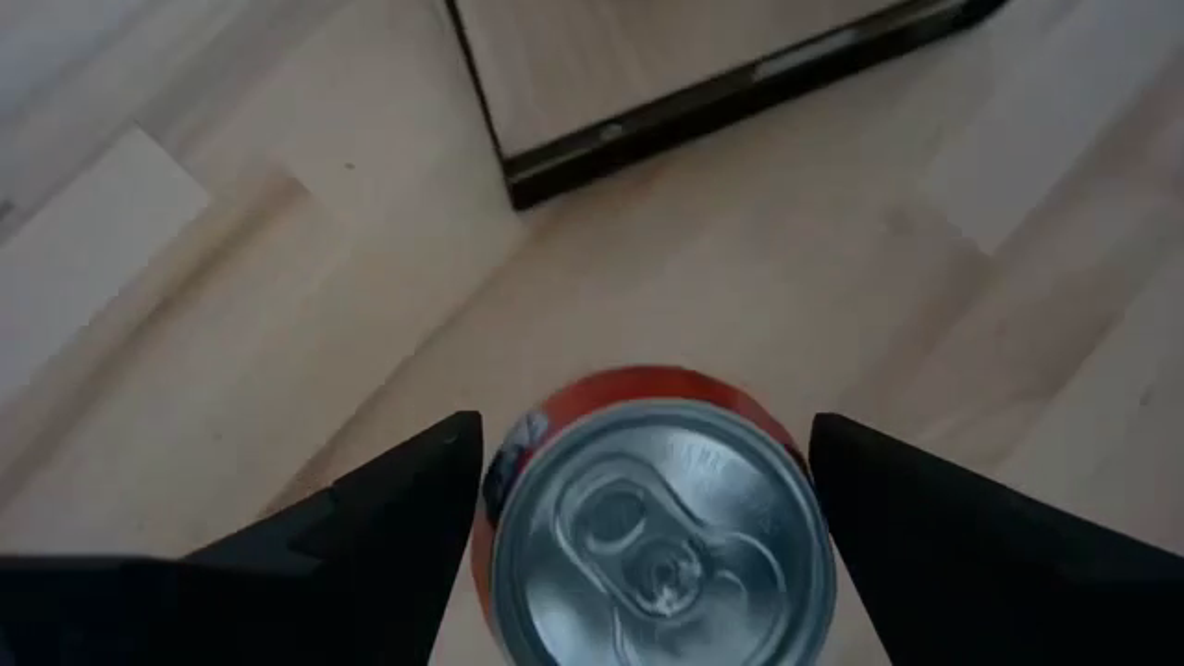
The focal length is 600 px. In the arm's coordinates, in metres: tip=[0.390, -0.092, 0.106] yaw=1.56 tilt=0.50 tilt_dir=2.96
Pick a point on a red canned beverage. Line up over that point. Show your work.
Red canned beverage: pixel (655, 557)
Spot straight below the gripper: (651, 443)
Error right in the image: about -0.001 m
Error up in the image: about -0.018 m
Image right, in the arm's axes = (cos(yaw), sin(yaw)) = (cos(1.56), sin(1.56)) = (0.011, 1.000)
Image up, in the arm's axes = (-sin(yaw), cos(yaw)) = (-1.000, 0.011)
Move = error right * image right + error up * image up = -0.001 * (0.011, 1.000) + (-0.018) * (-1.000, 0.011) = (0.018, -0.001) m
Target = tip + move = (0.390, -0.092) + (0.018, -0.001) = (0.408, -0.093) m
Distance to move = sqrt(0.018^2 + (-0.001)^2) = 0.018 m
Lined up before moving (within 0.02 m)? 0.018 < 0.02, so yes
